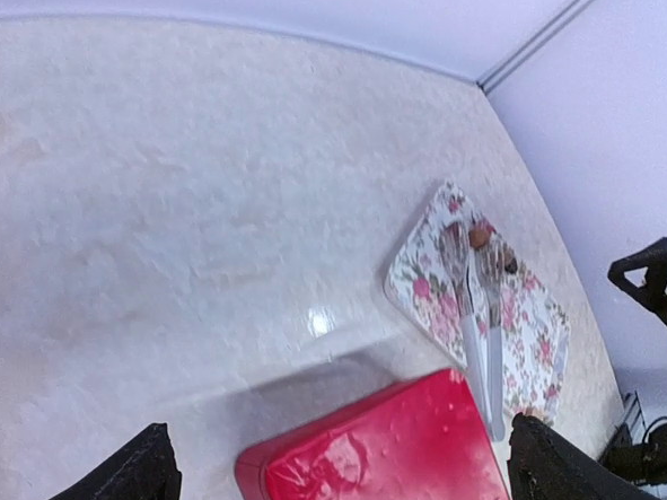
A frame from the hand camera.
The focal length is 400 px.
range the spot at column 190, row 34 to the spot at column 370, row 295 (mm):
357
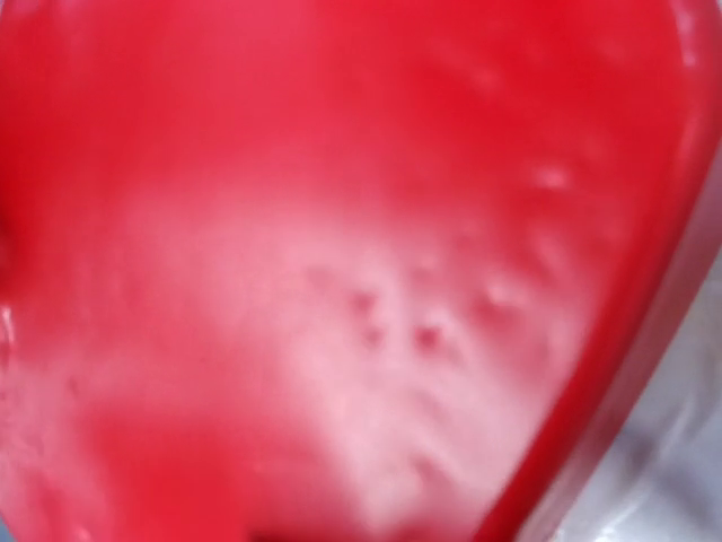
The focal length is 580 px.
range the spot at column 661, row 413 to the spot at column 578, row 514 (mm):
31
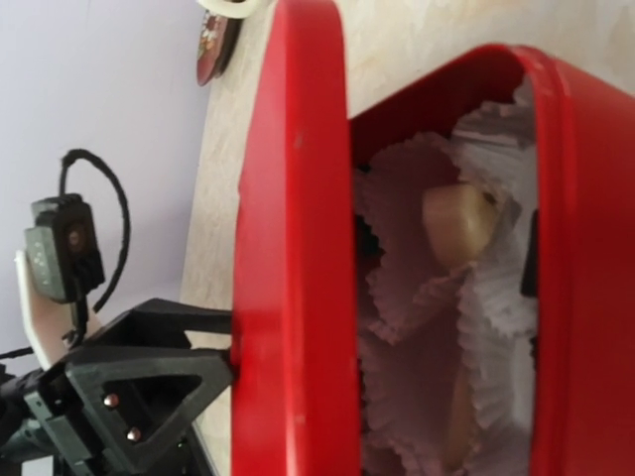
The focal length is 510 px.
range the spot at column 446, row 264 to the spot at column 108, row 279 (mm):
606
